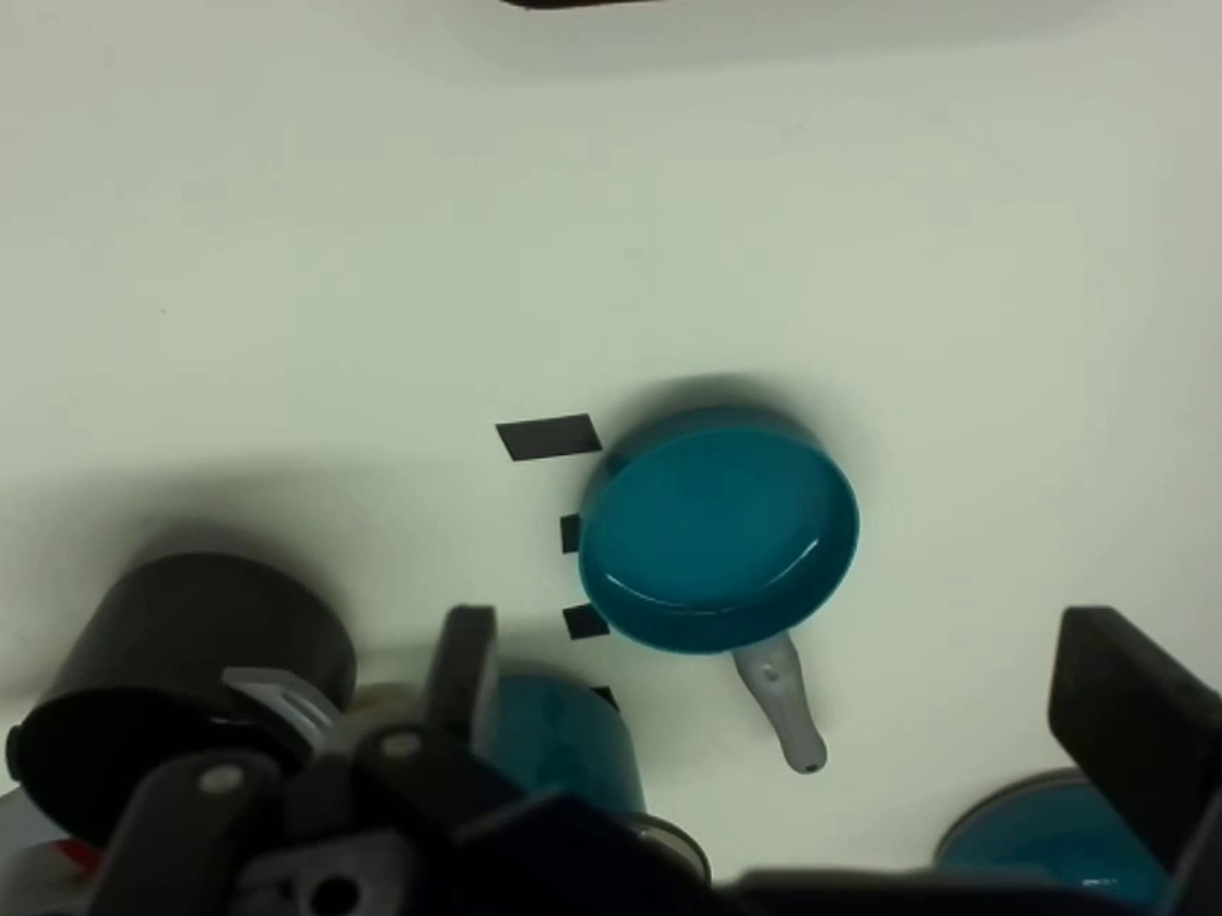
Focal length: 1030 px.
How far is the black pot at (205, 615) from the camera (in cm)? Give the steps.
Physical span ≈ 13.0 cm
Edge pixels: (94, 843), (278, 573)
Span in pixels = √((278 − 94)² + (843 − 573)²) = 327 px
Distance from the camera = focal length × physical span / span in pixels = 1030 × 13.0 / 327 = 40.9 cm
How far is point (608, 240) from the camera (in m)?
0.37
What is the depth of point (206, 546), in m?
0.42
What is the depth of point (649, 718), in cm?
50.7
